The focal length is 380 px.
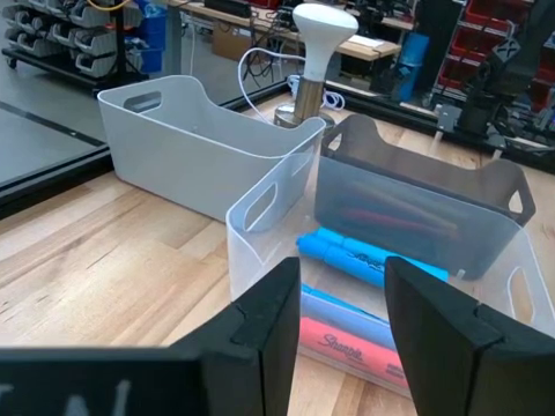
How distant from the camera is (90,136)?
2.41 metres

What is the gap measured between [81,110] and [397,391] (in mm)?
2977

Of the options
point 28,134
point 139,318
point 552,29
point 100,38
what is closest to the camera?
point 139,318

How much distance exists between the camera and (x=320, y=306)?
0.24 meters

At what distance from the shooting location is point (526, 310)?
1.011 feet

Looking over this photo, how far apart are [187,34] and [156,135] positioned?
10.104 feet

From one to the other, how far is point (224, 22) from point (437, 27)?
288.4 centimetres

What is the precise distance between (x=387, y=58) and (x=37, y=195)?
245.9 cm

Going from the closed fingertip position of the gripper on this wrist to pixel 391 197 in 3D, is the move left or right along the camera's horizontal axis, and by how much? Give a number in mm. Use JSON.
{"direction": "right", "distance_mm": 79}

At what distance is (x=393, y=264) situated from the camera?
0.10 metres

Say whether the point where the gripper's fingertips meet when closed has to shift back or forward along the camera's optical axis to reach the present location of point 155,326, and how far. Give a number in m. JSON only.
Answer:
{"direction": "forward", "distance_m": 0.140}

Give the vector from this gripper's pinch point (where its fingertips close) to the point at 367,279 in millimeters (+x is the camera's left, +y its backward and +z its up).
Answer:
(-54, -195, -39)

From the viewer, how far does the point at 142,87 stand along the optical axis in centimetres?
41.4

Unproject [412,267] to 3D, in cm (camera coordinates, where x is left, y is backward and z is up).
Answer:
(-3.5, -9.4, -1.5)

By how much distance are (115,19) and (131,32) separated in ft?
0.94

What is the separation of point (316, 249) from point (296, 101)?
13.42 inches

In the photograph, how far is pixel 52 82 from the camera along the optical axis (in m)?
3.06

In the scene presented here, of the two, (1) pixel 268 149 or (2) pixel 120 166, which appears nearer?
(2) pixel 120 166

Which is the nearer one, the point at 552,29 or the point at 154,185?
the point at 154,185

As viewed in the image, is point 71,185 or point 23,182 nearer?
point 23,182

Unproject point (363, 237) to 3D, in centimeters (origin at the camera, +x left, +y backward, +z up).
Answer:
(-8.2, -34.9, -2.8)

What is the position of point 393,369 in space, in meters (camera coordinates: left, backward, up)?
(-0.072, -0.223, -0.099)

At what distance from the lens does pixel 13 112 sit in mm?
2536

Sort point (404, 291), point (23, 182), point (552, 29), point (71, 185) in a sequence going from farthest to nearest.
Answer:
point (552, 29)
point (71, 185)
point (23, 182)
point (404, 291)

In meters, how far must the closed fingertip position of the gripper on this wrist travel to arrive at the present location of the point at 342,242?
0.22

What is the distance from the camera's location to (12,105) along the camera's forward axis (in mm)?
2608

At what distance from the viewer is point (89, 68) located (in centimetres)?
299.3
